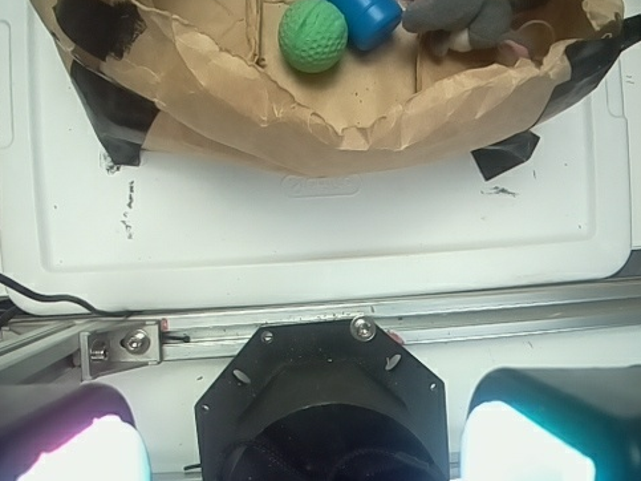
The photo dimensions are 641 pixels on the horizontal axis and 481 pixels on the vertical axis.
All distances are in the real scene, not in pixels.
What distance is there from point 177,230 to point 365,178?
4.64 inches

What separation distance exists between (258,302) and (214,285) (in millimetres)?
28

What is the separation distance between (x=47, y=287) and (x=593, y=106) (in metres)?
0.363

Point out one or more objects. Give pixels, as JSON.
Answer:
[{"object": "bag", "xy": [285, 105]}]

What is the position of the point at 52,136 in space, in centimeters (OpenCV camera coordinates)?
(-16.4, -6.5, 25.5)

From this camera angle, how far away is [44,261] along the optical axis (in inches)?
9.74

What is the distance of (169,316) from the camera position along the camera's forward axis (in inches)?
9.83

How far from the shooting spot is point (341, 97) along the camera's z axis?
0.918 feet

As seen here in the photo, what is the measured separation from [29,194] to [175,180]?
0.090 meters

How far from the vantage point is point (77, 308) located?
0.246m

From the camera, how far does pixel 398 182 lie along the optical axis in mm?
273

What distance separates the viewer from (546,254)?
277mm

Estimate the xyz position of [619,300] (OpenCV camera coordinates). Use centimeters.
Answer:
(19.0, 3.8, 27.8)

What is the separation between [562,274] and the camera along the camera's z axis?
0.907 ft

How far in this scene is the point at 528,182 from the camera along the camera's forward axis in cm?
28.1
